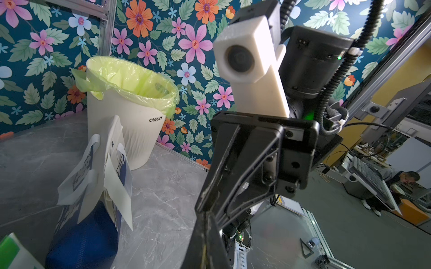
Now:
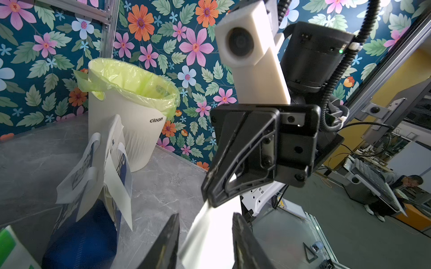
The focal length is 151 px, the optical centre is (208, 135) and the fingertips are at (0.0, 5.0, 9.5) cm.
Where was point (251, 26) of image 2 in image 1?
[252, 46]
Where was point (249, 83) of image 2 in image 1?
[249, 97]
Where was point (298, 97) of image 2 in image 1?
[296, 102]
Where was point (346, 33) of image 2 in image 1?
[345, 40]
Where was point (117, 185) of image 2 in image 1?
[117, 188]
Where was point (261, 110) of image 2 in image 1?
[264, 126]
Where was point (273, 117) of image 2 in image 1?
[277, 136]
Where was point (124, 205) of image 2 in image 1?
[124, 206]
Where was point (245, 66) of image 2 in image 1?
[245, 82]
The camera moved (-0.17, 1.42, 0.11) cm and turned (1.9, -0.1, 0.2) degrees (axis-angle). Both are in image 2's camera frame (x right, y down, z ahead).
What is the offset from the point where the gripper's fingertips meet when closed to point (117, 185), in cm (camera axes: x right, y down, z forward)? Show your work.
Match in image 1: (117, 188)
Lens distortion: small
With the camera's turn undone = (117, 188) rotated by (-1.9, 0.1, -0.2) degrees = (116, 194)
Disparity in y = 194 - 185 = 9 px, too small to triangulate
Depth ≈ 27.7 cm
Right of the camera ≈ -16.5 cm
Down from the camera ≈ 8.6 cm
Offset = (right, down, depth) - fingertips = (-16.5, 8.6, 27.7) - (0.0, 5.0, 9.5) = (-16.5, 3.6, 18.2) cm
Is that point where the fingertips would close? no
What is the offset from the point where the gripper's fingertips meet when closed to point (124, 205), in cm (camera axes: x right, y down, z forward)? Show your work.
Match in image 1: (124, 206)
Lens distortion: small
With the camera's turn undone = (124, 206) rotated by (-1.9, 0.1, -0.2) degrees = (123, 212)
Disparity in y = 212 - 205 = 7 px, too small to triangulate
Depth ≈ 28.7 cm
Right of the camera ≈ -15.8 cm
Down from the camera ≈ 12.4 cm
Offset = (right, down, depth) - fingertips = (-15.8, 12.4, 28.7) - (0.0, 5.0, 9.5) = (-15.8, 7.4, 19.2) cm
Is that point where the fingertips would close? no
